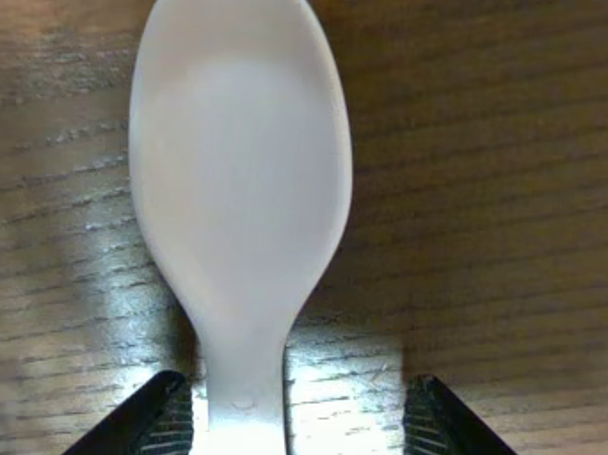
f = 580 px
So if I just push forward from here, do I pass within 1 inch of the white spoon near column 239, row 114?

No

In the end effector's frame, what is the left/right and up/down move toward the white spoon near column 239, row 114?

9 mm left, 47 mm up

